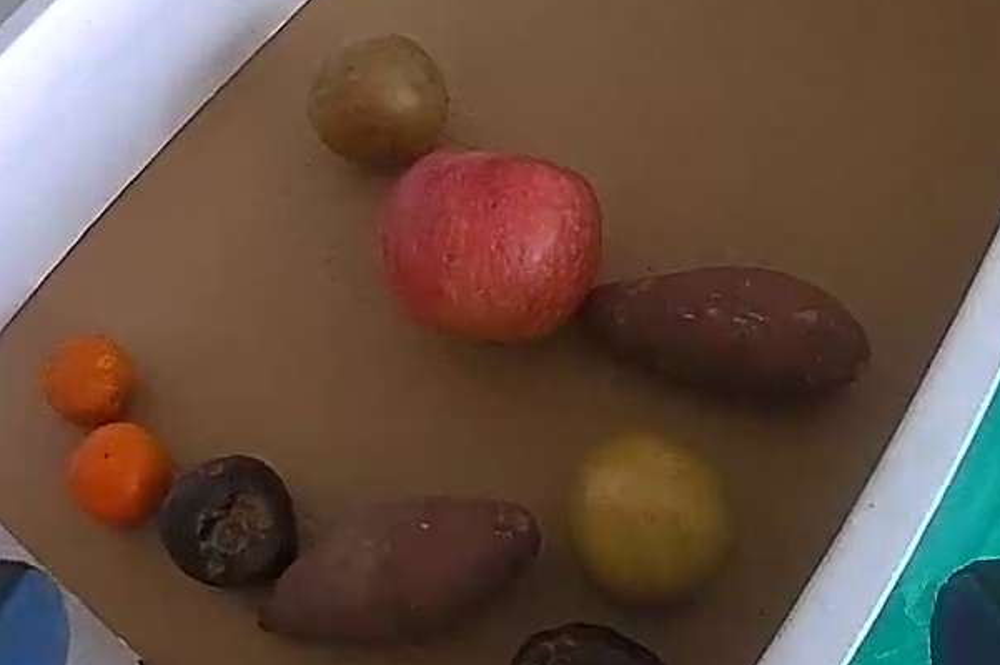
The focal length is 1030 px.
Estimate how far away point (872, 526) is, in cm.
19.2
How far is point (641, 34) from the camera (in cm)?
38.4
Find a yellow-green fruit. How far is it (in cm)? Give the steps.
Position in the image: (648, 506)
Edge pixels: (569, 517), (727, 517)
Span in pixels = 727 - 569 = 158 px
Physical span ~ 4.1 cm
Depth = focal length * physical span / span in pixels = 1030 * 4.1 / 158 = 26.7 cm
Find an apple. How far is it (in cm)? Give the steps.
Position in the image: (491, 243)
Edge pixels: (382, 234), (598, 261)
Span in pixels = sqrt((598 - 382)**2 + (261 - 234)**2) = 218 px
Physical span ~ 6.2 cm
Depth = focal length * physical span / span in pixels = 1030 * 6.2 / 218 = 29.3 cm
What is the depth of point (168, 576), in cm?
29.9
